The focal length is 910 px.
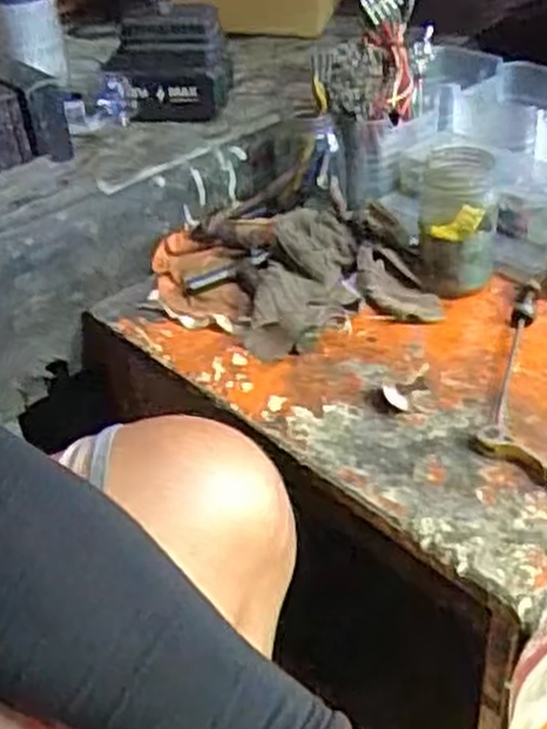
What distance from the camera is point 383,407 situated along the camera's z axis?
2.096 feet

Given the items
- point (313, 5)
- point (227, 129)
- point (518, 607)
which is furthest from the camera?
point (313, 5)

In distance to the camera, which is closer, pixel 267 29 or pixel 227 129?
pixel 227 129

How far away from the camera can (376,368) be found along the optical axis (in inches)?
26.38

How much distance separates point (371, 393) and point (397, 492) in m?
0.10

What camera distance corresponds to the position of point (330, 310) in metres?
0.70

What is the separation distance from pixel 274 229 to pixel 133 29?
9.21 inches

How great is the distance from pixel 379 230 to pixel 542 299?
5.81 inches

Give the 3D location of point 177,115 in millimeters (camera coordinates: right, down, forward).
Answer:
(-91, -237, 859)

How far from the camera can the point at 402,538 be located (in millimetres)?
550

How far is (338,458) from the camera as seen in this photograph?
23.47 inches

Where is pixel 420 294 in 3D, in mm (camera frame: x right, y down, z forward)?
(118, -57, 726)

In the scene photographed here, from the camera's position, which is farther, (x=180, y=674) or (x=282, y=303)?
(x=282, y=303)

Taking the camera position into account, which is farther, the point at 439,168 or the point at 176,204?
the point at 176,204

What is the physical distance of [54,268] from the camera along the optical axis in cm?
73.7

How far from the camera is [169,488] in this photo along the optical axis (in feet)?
1.66

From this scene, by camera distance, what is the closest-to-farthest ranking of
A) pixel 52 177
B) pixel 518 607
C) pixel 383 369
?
1. pixel 518 607
2. pixel 383 369
3. pixel 52 177

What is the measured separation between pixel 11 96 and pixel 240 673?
491 millimetres

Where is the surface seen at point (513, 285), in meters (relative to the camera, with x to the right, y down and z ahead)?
(0.193, -0.063, 0.730)

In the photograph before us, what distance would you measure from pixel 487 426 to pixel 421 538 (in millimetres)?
106

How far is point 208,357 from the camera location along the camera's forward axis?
69.7 cm

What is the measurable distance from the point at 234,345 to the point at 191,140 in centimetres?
23.6

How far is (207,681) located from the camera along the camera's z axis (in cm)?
40.3
